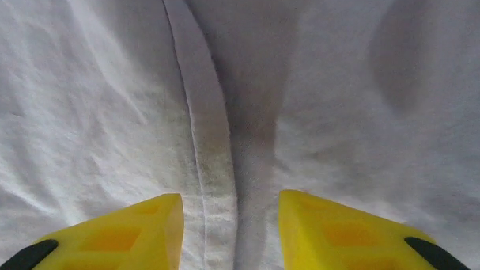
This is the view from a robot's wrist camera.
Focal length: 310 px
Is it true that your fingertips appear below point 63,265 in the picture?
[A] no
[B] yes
A
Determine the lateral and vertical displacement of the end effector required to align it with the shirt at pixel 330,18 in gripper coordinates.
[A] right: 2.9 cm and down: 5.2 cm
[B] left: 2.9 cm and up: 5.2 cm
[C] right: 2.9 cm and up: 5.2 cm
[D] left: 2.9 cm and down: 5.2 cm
C
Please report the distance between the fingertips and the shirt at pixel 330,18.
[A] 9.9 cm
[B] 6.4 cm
B
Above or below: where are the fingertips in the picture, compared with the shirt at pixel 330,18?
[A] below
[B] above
A
